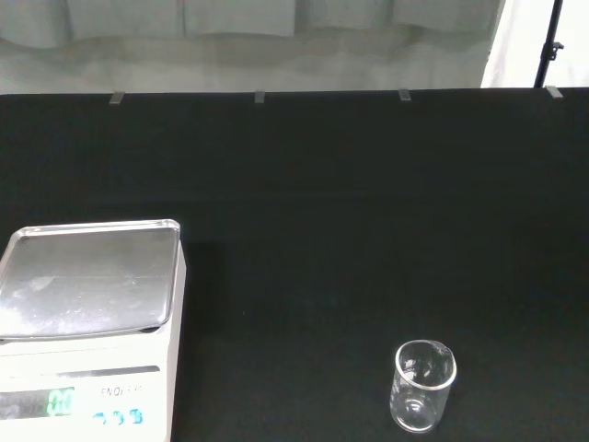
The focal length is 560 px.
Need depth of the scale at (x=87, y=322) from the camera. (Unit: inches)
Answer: 21.2 inches
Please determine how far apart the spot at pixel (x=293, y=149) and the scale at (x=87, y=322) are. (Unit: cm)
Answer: 45.8 centimeters
